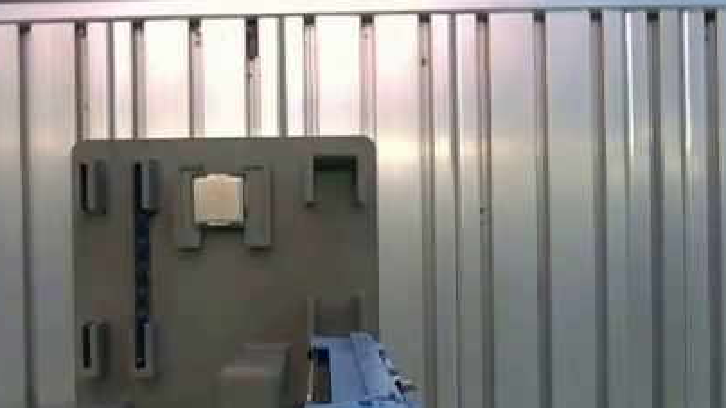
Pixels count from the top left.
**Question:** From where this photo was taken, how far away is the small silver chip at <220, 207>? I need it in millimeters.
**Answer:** 474

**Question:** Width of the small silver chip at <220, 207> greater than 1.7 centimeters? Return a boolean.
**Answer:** true

